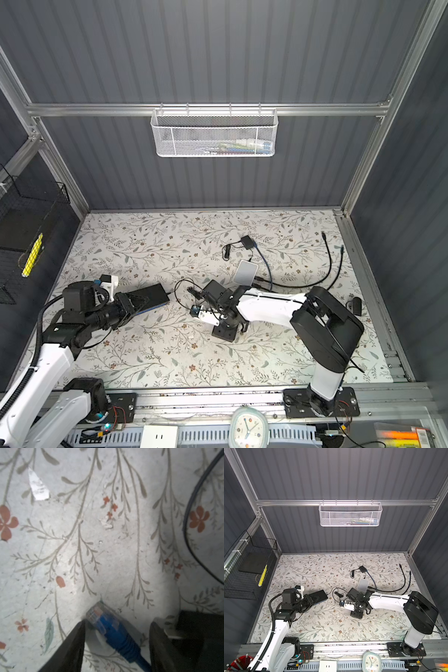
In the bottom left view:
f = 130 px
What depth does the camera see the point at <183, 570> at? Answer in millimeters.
Looks like 87 millimeters.
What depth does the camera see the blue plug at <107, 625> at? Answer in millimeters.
Looks like 86 millimeters.
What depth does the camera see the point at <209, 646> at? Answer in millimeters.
Looks like 72 millimeters.
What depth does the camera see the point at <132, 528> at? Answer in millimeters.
Looks like 80 millimeters.
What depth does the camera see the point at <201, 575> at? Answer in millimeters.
Looks like 88 millimeters.
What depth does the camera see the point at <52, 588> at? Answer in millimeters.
Looks like 91 millimeters.
